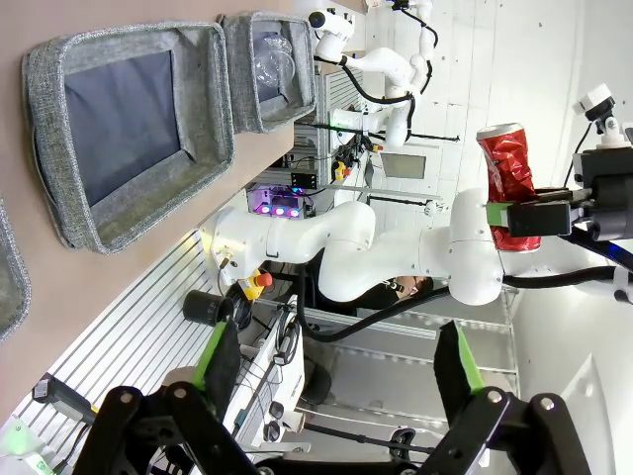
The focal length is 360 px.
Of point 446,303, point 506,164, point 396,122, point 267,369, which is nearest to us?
point 506,164

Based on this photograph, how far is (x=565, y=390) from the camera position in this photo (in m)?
2.11

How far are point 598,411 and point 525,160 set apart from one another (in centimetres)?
232.6

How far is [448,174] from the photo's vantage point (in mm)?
3338

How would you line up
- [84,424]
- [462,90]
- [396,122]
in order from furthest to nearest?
1. [462,90]
2. [396,122]
3. [84,424]

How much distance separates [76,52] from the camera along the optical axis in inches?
10.95

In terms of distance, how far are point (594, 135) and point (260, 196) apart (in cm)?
273.1

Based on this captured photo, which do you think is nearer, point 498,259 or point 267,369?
point 498,259

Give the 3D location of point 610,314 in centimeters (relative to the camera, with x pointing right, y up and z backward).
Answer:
(187.5, -46.6, -174.1)

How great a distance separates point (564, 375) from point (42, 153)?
123.19 inches

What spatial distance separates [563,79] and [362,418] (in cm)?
360.3

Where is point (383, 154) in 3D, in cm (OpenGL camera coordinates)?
(49.4, 68.7, -274.6)

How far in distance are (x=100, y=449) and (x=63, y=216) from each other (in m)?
0.31

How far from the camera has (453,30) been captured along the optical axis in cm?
260.9

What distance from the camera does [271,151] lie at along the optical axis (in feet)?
2.75

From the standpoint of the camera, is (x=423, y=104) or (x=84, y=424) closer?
(x=84, y=424)

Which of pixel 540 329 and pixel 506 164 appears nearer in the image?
pixel 506 164

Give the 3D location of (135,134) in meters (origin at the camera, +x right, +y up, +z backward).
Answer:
(-0.242, 0.141, -0.411)

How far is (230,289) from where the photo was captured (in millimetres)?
1029

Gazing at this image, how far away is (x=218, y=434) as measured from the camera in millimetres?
79

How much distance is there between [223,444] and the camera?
0.08 meters

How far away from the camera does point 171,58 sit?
43.6cm

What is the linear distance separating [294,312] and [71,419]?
0.84 metres
